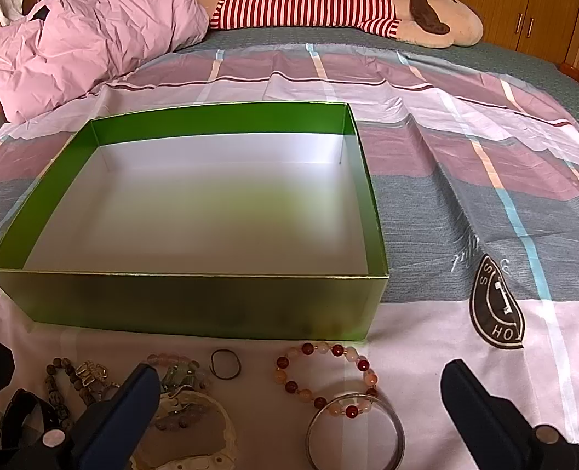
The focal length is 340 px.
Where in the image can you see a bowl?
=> I can't find the bowl in this picture.
